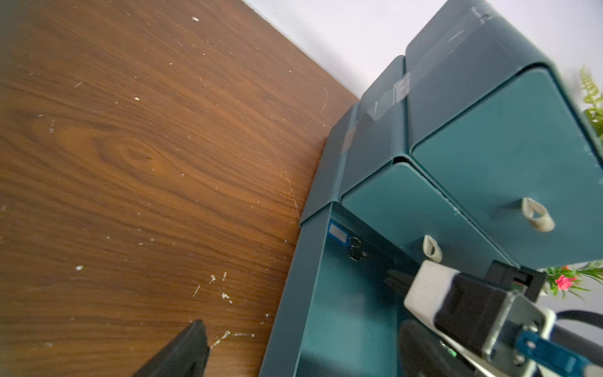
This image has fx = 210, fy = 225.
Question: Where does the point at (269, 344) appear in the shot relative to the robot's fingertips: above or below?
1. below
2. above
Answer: 1. below

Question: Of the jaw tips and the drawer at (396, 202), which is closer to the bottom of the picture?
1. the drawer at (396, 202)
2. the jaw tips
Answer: 2. the jaw tips

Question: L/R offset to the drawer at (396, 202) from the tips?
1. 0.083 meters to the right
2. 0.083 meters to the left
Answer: 1. 0.083 meters to the right

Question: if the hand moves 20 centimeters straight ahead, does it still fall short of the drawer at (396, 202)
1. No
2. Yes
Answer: 1. No

